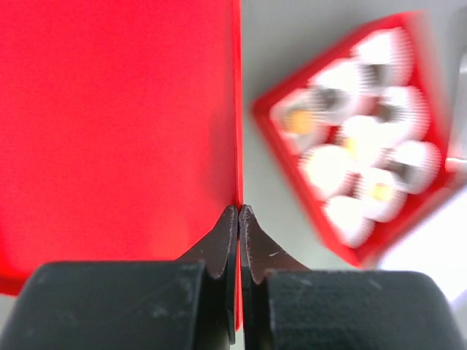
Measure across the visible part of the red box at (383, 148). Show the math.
Physical size ≈ 26.5 cm
Edge pixels: (329, 49), (422, 218)
Size in the image = √((422 − 329)² + (218 − 49)²) = 193 px
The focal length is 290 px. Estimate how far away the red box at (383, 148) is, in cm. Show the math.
Depth = focal length × physical size ÷ size in the image = 290 × 26.5 ÷ 193 = 39.8 cm
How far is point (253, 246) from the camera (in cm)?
9.0
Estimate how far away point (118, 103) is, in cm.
15.4
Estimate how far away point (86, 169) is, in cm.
16.0
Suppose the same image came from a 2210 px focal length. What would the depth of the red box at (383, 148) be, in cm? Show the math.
Depth = focal length × physical size ÷ size in the image = 2210 × 26.5 ÷ 193 = 303.4 cm
